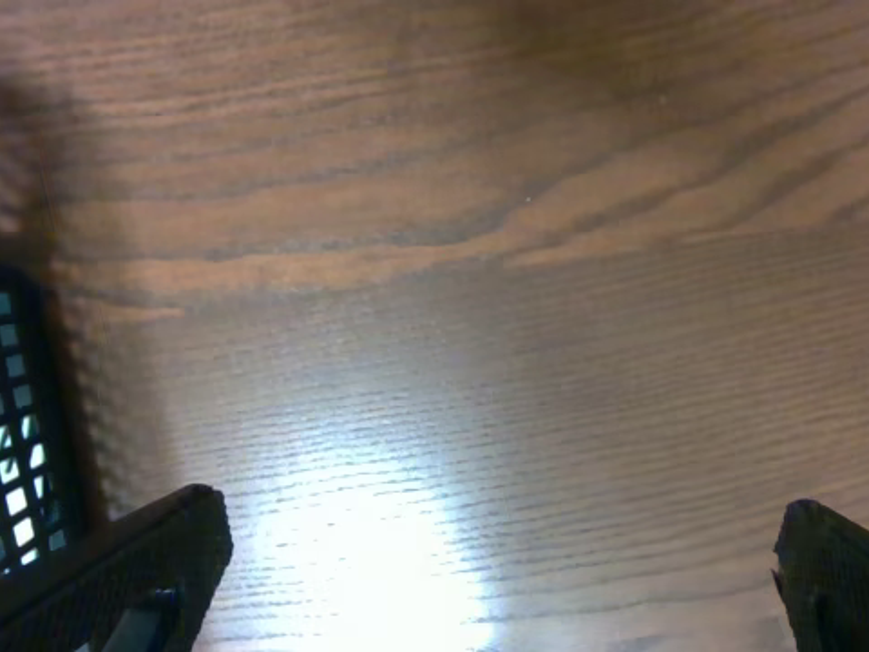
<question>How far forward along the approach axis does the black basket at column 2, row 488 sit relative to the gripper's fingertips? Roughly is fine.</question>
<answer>10 cm.</answer>
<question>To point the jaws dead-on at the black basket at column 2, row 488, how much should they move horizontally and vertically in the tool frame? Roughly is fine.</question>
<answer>Left 18 cm / down 7 cm.</answer>
